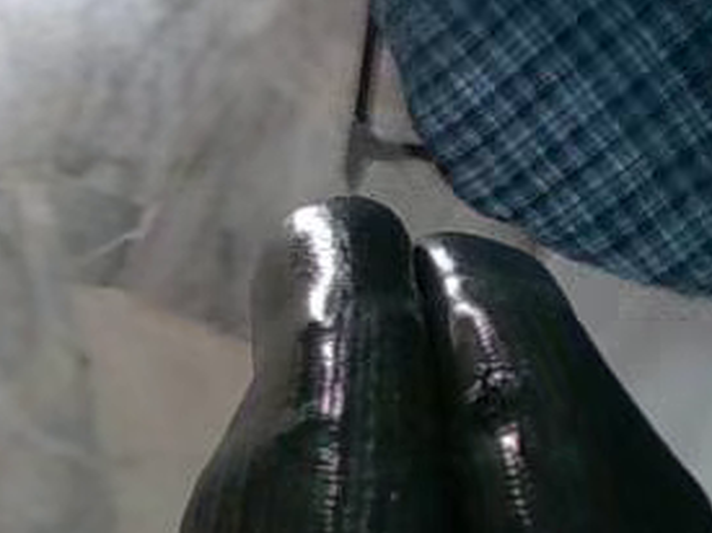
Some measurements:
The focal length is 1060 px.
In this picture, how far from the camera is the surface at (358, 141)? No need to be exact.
~100 centimetres.
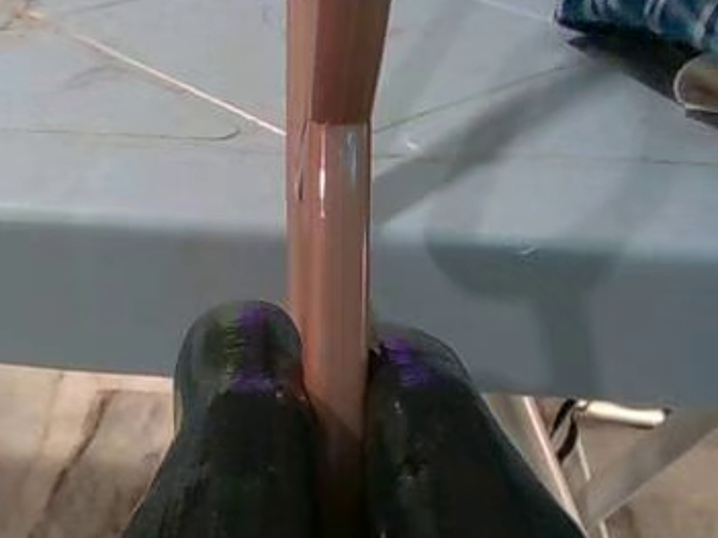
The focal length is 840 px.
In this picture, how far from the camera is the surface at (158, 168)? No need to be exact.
~17 centimetres.
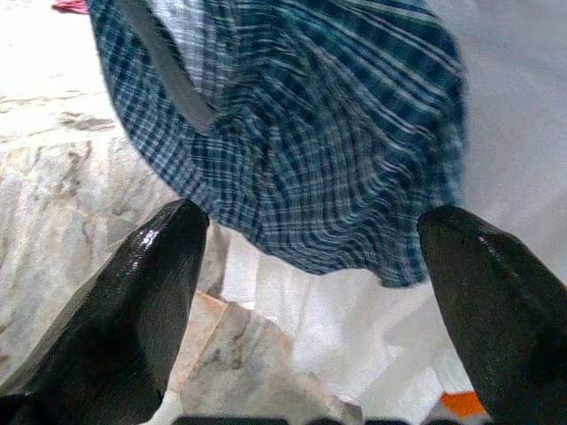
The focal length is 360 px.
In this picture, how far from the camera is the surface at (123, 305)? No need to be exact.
~6 centimetres.
